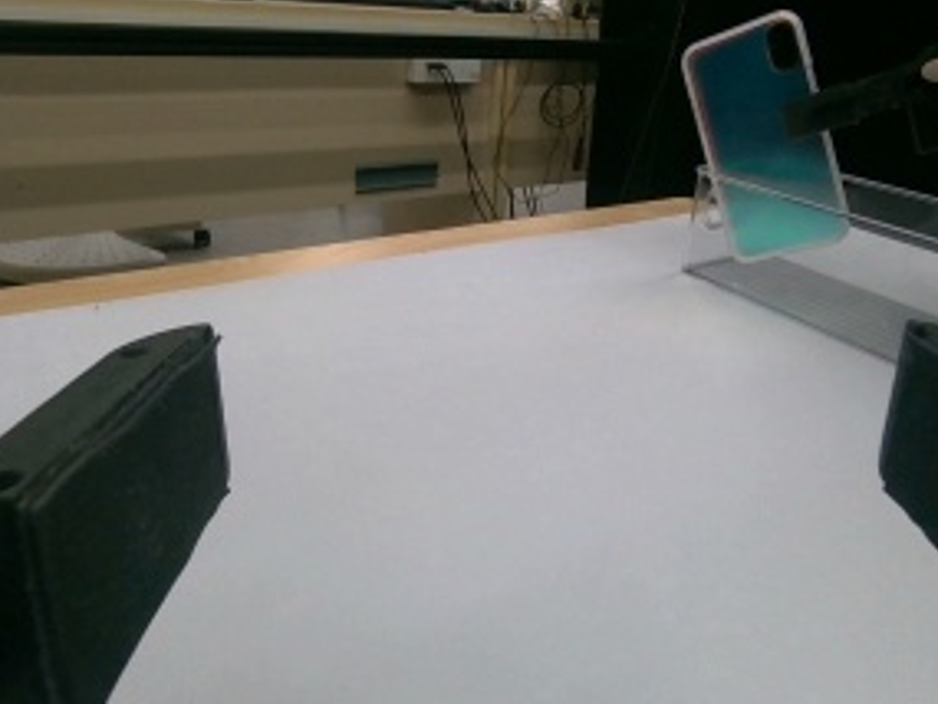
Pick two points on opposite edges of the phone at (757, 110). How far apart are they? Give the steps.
Physical size ~ 14.2 cm
Endpoints: (737, 27), (792, 247)
Size in pixels = sqrt((792 - 737)**2 + (247 - 27)**2) = 227 px
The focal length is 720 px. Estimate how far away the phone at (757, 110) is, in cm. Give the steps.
Distance = focal length * physical size / size in pixels = 720 * 14.2 / 227 = 45.0 cm
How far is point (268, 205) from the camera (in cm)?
149.2
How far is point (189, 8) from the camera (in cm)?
124.8
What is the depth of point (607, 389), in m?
0.34
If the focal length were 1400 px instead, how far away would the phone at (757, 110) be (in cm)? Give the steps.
Distance = focal length * physical size / size in pixels = 1400 * 14.2 / 227 = 87.6 cm
